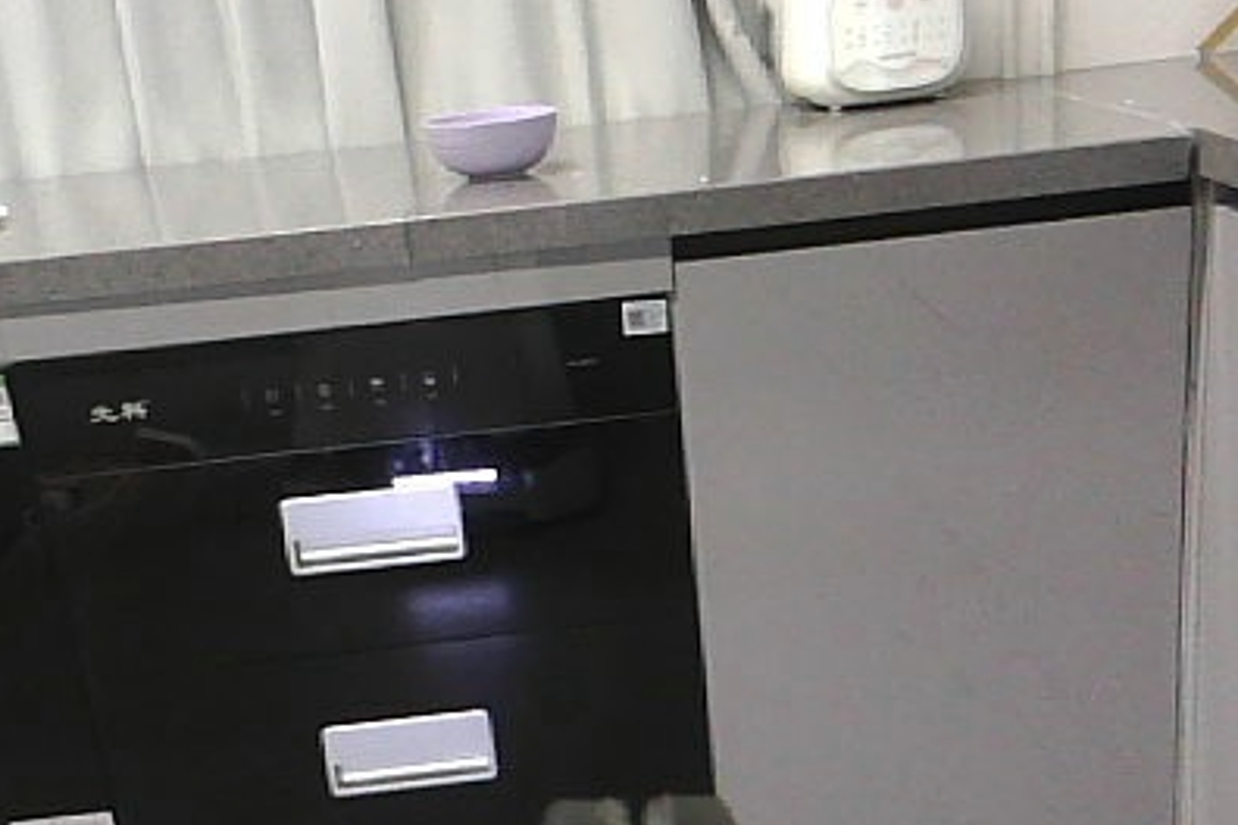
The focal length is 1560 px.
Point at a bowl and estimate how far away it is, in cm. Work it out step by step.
Pixel: (498, 139)
Edges: (432, 149), (553, 136)
Apparent size = √((553 − 432)² + (149 − 136)²) = 122 px
Physical size ≈ 11.5 cm
Depth = focal length × physical size ÷ apparent size = 1560 × 11.5 ÷ 122 = 147.0 cm
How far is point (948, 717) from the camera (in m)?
1.53
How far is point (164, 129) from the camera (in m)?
1.90
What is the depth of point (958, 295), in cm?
137.2
